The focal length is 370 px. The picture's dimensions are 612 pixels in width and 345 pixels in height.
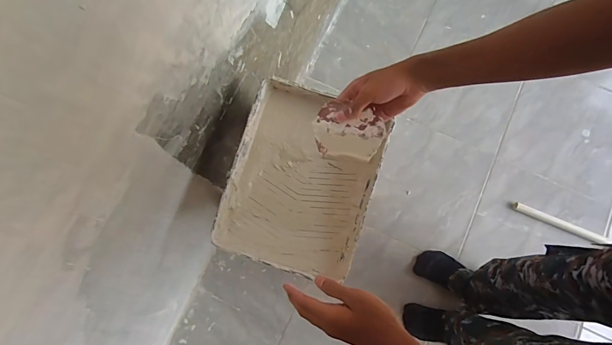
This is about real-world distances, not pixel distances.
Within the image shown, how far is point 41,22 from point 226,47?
0.375 metres

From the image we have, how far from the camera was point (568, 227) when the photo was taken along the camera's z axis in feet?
3.724

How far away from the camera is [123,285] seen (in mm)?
717

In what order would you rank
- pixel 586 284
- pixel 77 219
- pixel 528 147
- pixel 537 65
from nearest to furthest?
pixel 537 65, pixel 77 219, pixel 586 284, pixel 528 147

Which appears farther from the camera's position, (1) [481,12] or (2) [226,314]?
(1) [481,12]

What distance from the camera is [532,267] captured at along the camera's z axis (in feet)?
2.418

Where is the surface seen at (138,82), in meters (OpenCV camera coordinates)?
(-0.221, -0.119, 0.492)

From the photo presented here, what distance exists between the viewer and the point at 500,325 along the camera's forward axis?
0.887m

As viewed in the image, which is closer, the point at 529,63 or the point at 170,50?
the point at 529,63

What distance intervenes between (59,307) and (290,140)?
0.477m

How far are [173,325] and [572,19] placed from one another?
3.817 ft

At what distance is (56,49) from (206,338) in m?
0.966

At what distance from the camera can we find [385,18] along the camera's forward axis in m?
1.366

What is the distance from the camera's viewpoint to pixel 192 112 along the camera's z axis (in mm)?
662

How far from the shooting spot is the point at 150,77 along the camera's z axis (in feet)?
1.674

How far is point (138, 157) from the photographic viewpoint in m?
0.576

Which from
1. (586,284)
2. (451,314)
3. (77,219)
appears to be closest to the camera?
(77,219)

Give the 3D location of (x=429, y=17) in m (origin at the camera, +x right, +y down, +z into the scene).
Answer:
(0.447, -0.561, 1.343)

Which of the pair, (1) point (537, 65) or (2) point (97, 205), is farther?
(2) point (97, 205)

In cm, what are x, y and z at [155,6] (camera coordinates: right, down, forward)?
(-18.4, -20.4, 45.7)

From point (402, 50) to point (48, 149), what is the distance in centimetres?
117.6

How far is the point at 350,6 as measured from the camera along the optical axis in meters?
1.343

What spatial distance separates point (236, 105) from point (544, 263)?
2.324ft
